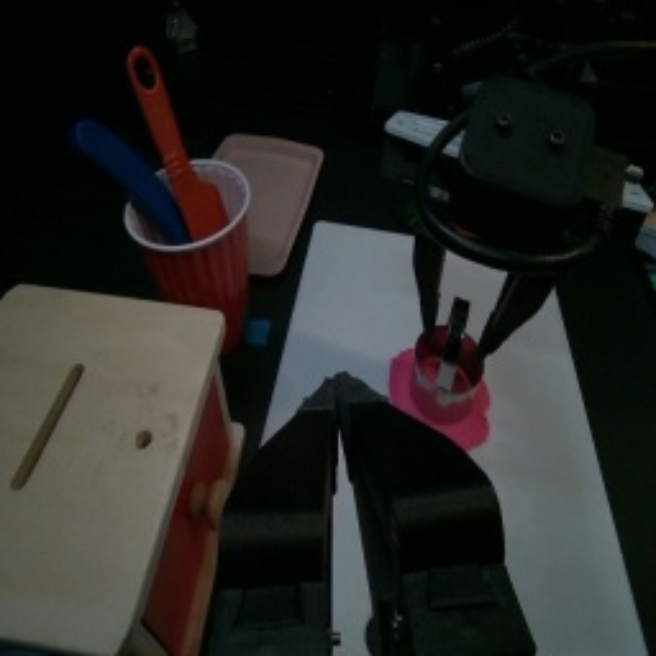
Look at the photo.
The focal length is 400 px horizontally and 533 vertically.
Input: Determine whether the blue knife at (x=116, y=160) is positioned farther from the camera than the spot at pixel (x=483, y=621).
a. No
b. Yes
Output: b.
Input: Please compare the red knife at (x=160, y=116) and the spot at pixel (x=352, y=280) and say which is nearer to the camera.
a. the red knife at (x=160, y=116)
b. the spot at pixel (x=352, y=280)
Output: a.
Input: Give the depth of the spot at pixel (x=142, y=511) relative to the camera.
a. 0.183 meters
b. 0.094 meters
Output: a.
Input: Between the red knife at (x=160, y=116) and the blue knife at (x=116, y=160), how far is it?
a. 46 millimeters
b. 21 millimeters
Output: a.
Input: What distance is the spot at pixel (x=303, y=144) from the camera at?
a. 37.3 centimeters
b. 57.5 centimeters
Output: b.
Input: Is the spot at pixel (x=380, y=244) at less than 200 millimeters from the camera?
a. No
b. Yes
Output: a.
